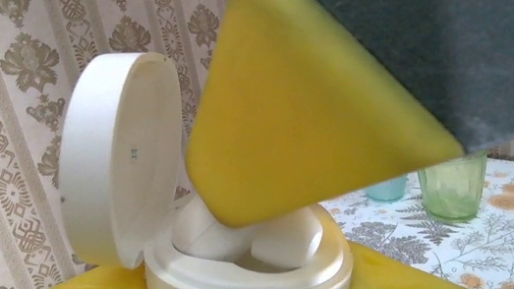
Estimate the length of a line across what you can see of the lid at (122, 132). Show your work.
Actual span ≈ 3.5 cm
Opposite edges: (109, 263), (131, 53)
Span in the image = sqrt((131 - 109)^2 + (263 - 53)^2) = 211 px
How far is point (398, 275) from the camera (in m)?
0.07
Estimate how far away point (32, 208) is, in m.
0.49
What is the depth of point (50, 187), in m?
0.50
